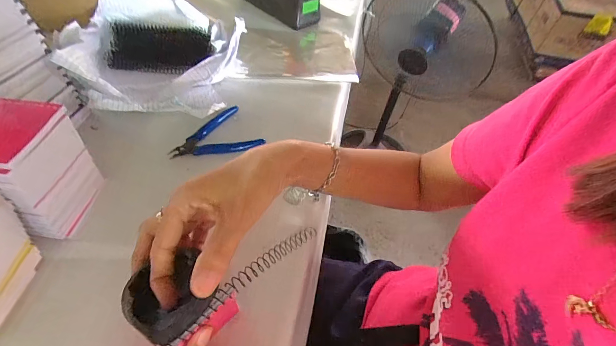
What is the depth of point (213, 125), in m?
0.40
